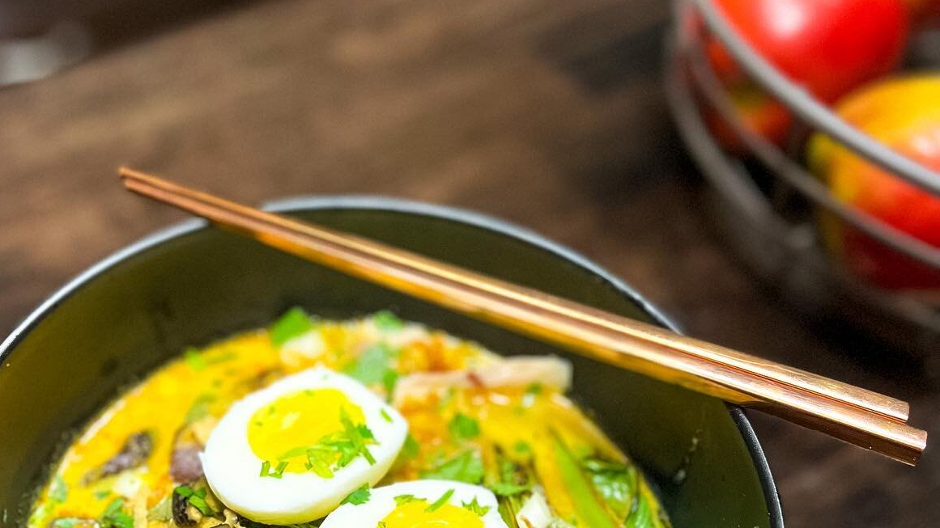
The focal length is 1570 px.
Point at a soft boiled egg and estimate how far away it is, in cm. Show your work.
Pixel: (301, 445)
Edges: (208, 480), (397, 413)
Apparent span = sqrt((397 - 208)**2 + (480 - 413)**2) = 201 px
Physical span ~ 5.1 cm
Depth = focal length * physical span / apparent span = 1570 * 5.1 / 201 = 39.8 cm
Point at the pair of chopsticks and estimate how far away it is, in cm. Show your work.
Pixel: (573, 325)
Edges: (118, 173), (923, 441)
Apparent span = sqrt((923 - 118)**2 + (441 - 173)**2) = 848 px
Physical span ~ 20.6 cm
Depth = focal length * physical span / apparent span = 1570 * 20.6 / 848 = 38.1 cm
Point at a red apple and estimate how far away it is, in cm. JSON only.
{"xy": [805, 11], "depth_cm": 50.2}
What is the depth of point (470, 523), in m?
0.38
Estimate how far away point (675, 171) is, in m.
0.55
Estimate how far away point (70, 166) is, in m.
0.54
